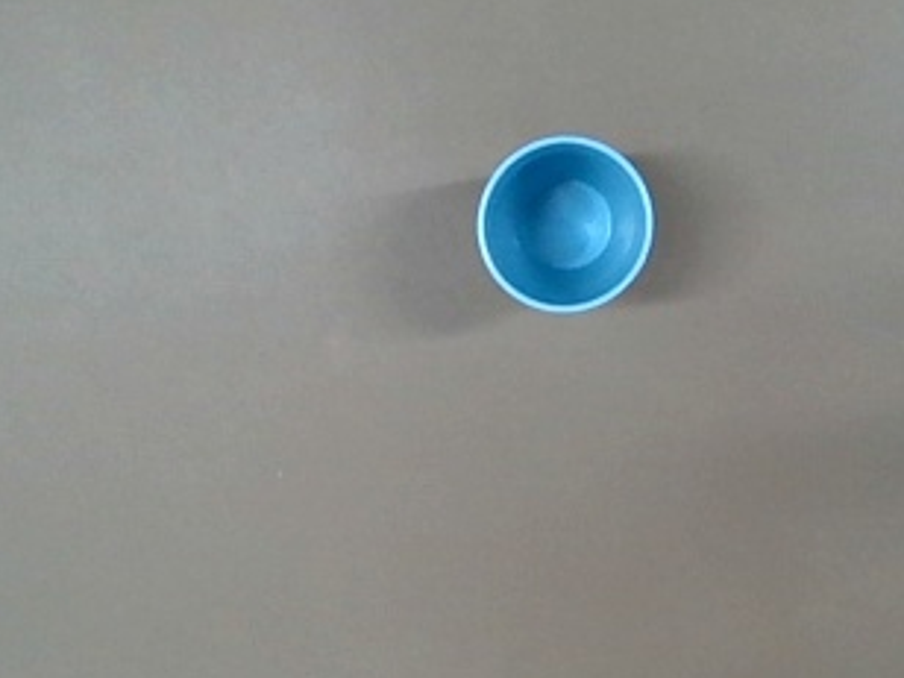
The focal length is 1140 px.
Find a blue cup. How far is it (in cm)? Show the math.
Position in the image: (562, 224)
Endpoints: (566, 136), (566, 312)
Size in the image = 312 - 136 = 176 px
Real size: about 8.5 cm
Depth = focal length * real size / size in the image = 1140 * 8.5 / 176 = 55.1 cm
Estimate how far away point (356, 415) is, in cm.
62.0
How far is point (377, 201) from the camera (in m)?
0.606
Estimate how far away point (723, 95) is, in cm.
60.0
